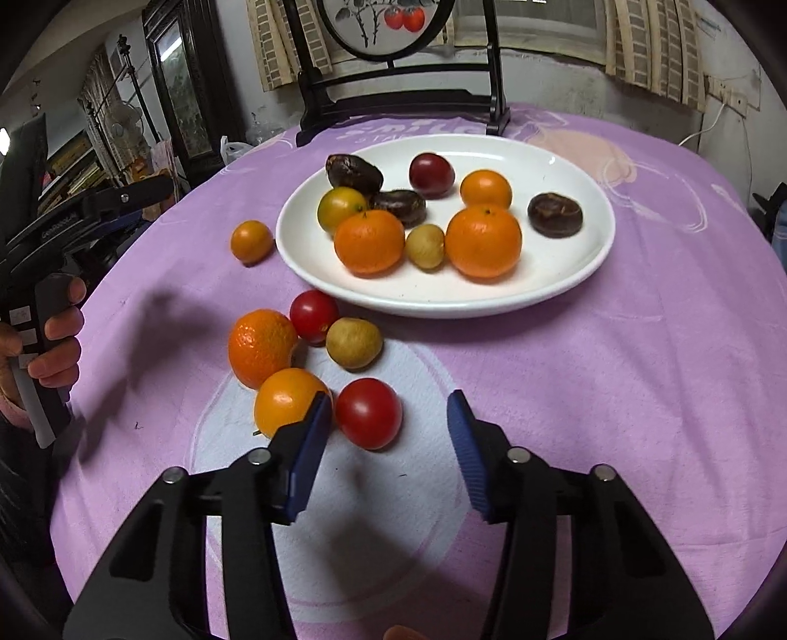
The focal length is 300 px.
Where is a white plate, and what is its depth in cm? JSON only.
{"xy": [550, 267], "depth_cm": 17.0}
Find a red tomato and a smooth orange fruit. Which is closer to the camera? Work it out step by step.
Red tomato: at (367, 405), depth ≈ 12.0 cm
Smooth orange fruit: at (263, 338), depth ≈ 14.1 cm
Compare the depths: 12.0 < 14.1
Closer to the camera: red tomato
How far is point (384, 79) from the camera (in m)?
0.876
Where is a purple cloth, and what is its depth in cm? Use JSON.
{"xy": [646, 392], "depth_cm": 11.2}
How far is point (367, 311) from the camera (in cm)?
18.0
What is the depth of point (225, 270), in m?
0.244
